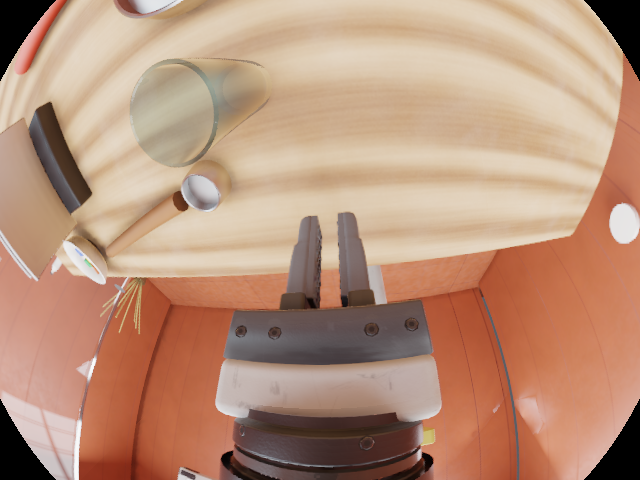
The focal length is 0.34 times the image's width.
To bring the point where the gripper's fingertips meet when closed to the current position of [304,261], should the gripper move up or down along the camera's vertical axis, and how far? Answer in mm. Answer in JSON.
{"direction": "down", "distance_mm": 20}

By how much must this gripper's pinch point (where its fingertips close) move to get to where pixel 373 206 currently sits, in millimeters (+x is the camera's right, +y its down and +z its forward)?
(34, -15, 25)

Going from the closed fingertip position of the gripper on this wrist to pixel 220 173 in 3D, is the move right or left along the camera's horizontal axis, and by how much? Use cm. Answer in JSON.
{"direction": "left", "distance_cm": 7.2}

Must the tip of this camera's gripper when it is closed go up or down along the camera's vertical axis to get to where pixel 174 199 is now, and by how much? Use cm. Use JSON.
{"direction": "up", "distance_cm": 2.1}

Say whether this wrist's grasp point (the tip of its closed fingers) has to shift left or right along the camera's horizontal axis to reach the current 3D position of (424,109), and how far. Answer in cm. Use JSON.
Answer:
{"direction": "right", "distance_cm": 5.7}

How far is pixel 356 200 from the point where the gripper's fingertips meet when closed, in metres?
0.035

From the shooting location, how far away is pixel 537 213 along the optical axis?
14.4 centimetres

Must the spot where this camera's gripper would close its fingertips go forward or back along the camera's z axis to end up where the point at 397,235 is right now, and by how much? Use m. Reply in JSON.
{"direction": "forward", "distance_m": 0.044}

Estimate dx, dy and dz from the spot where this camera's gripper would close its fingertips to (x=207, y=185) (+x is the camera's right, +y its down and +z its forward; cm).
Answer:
(-8.5, -2.9, 0.4)

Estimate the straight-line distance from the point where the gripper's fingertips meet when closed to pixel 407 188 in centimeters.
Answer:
6.4

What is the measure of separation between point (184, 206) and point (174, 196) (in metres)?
0.012

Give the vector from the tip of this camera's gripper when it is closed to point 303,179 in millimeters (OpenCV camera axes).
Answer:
(-17, -31, 11)

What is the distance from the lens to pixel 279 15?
2.62 inches

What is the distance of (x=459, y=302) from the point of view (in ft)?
5.396

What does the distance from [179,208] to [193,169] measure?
0.127ft

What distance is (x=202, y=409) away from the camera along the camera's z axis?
4.165 ft

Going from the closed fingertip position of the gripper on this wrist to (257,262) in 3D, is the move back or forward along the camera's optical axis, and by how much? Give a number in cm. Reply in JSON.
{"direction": "forward", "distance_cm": 7.5}

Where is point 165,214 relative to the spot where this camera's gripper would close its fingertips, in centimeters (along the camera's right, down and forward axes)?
(-12.9, -1.1, 1.1)

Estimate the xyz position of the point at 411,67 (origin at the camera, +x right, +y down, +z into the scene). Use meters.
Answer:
(0.051, -0.096, 0.085)

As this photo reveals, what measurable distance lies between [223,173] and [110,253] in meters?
0.222
